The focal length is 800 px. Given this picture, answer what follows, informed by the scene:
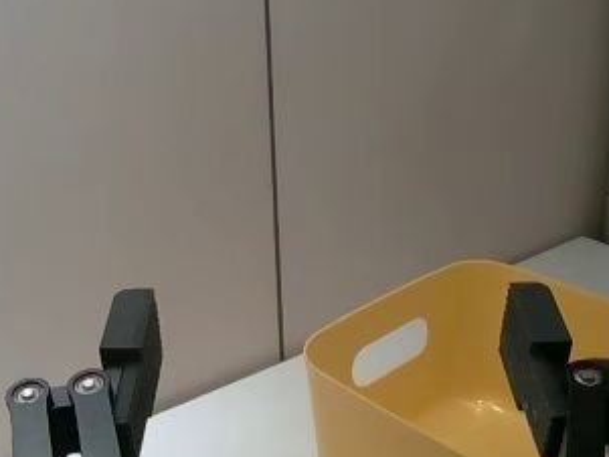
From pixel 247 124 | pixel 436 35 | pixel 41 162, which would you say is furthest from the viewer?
pixel 436 35

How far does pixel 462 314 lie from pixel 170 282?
22.5cm

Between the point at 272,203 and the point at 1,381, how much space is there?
0.815ft

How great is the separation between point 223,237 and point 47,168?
0.164 m

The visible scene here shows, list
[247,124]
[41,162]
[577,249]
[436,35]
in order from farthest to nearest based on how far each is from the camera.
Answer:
1. [577,249]
2. [436,35]
3. [247,124]
4. [41,162]

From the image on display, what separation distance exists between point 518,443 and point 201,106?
1.120 feet

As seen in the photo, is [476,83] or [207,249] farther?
[476,83]

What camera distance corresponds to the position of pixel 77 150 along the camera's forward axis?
525mm

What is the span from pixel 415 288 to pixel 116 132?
0.786ft

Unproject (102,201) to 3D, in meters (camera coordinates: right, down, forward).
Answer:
(-0.140, -0.019, 0.550)

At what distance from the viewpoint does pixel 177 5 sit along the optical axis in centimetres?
54.0

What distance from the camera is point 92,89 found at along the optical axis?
1.699 ft

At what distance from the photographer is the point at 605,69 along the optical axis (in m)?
0.939

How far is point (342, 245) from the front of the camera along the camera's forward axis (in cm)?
73.1

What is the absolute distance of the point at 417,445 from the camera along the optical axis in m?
0.434

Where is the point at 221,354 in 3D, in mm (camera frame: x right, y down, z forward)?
(-70, 106, 671)

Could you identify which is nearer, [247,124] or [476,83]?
[247,124]

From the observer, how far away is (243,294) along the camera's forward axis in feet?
2.189

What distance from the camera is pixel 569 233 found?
3.308 ft

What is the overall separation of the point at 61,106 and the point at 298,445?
1.013 ft

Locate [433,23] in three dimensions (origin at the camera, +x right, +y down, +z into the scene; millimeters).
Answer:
(116, -184, 712)

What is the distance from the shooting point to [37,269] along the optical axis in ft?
1.747
